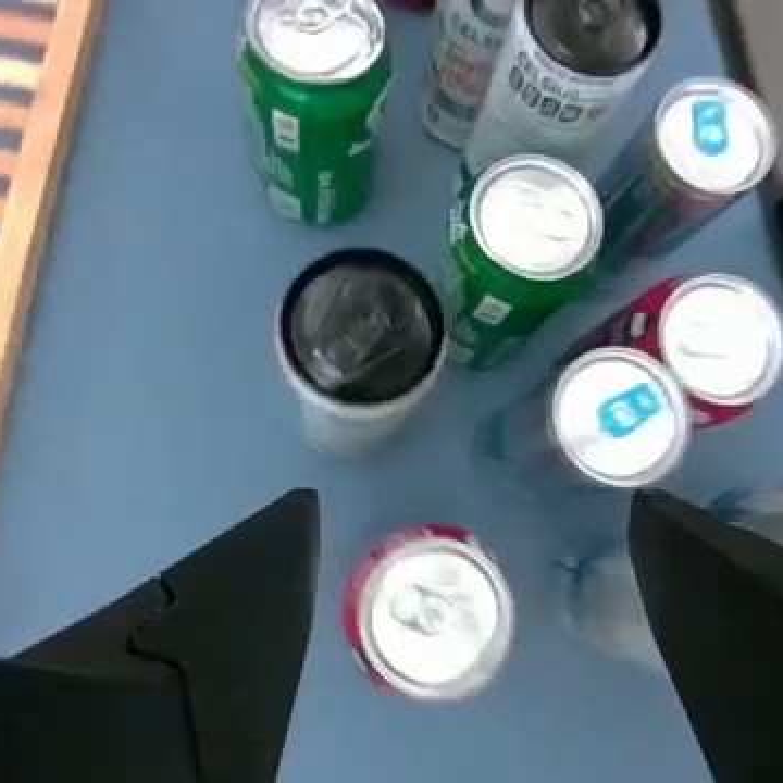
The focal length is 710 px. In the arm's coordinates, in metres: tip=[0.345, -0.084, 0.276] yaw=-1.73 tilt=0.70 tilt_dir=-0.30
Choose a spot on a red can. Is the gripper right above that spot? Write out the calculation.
Red can: pixel (427, 614)
Spot straight below the gripper: (394, 591)
Offset right in the image ≈ 0.011 m
Offset up in the image ≈ -0.007 m
Image right, in the arm's axes = (cos(yaw), sin(yaw)) = (cos(-1.73), sin(-1.73)) = (-0.159, -0.987)
Image up, in the arm's axes = (-sin(yaw), cos(yaw)) = (0.987, -0.159)
Move = offset right × image right + offset up × image up = 0.011 × (-0.159, -0.987) + (-0.007) × (0.987, -0.159) = (-0.009, -0.010) m
Target = tip + move = (0.345, -0.084) + (-0.009, -0.010) = (0.336, -0.094) m
Distance to move = √((-0.009)² + (-0.010)²) = 0.013 m
Lined up (within 0.02 m)? 0.013 < 0.02, so yes
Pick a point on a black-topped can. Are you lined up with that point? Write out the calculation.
Black-topped can: pixel (357, 349)
Spot straight below the gripper: (394, 591)
Offset right in the image ≈ -0.016 m
Offset up in the image ≈ 0.074 m
Image right, in the arm's axes = (cos(yaw), sin(yaw)) = (cos(-1.73), sin(-1.73)) = (-0.159, -0.987)
Image up, in the arm's axes = (-sin(yaw), cos(yaw)) = (0.987, -0.159)
Move = offset right × image right + offset up × image up = -0.016 × (-0.159, -0.987) + 0.074 × (0.987, -0.159) = (0.076, 0.004) m
Target = tip + move = (0.345, -0.084) + (0.076, 0.004) = (0.421, -0.080) m
Distance to move = √(0.076² + 0.004²) = 0.076 m
Lined up (within 0.02 m)? 0.076 ≥ 0.02, so no
